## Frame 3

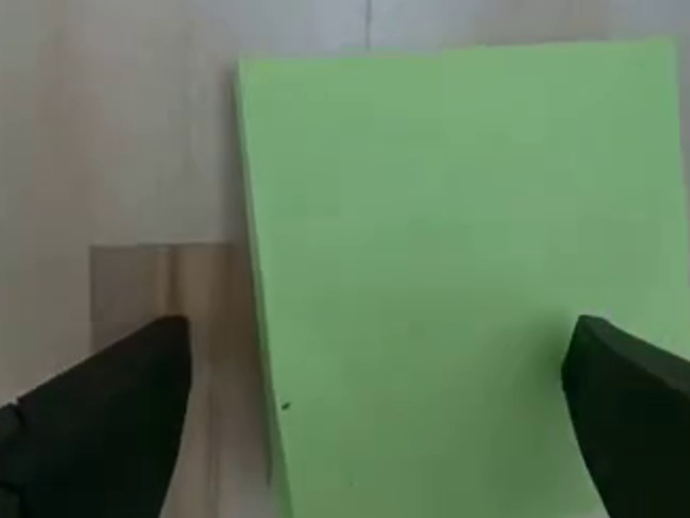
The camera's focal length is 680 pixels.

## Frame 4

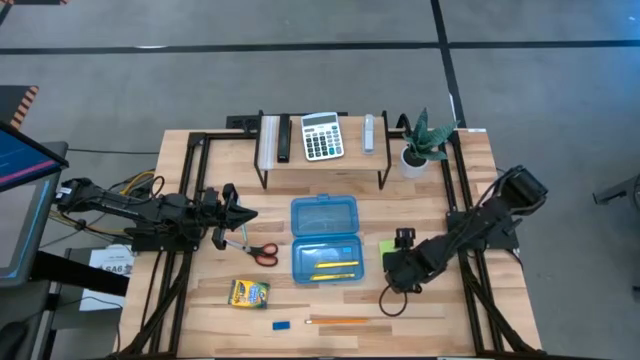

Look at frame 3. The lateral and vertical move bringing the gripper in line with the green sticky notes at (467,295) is 13 mm right and 9 mm up.
